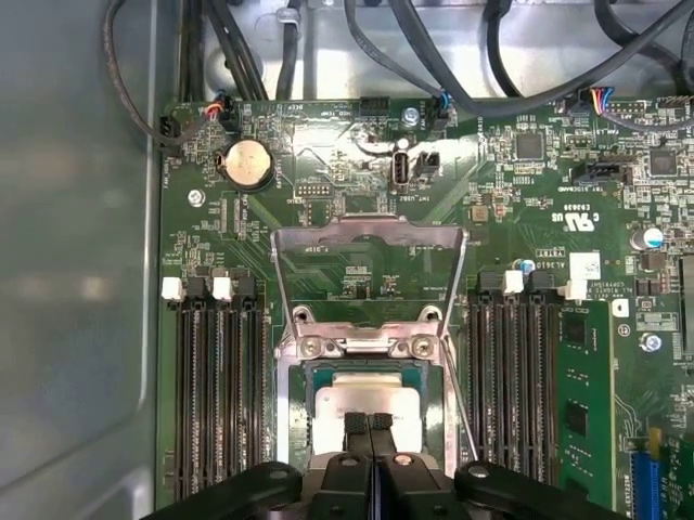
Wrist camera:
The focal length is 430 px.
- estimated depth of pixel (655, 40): 18.6 centimeters
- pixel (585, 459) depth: 15.8 centimeters
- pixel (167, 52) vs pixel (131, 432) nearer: pixel (131, 432)
